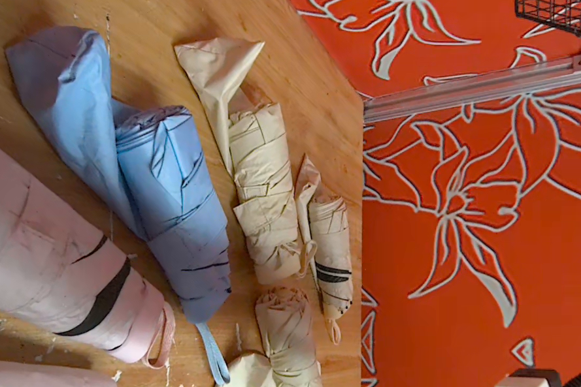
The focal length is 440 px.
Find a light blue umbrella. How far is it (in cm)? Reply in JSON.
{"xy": [135, 153], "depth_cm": 30.5}
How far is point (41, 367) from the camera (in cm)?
24.6
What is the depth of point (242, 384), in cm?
42.8
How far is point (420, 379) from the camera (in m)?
0.796
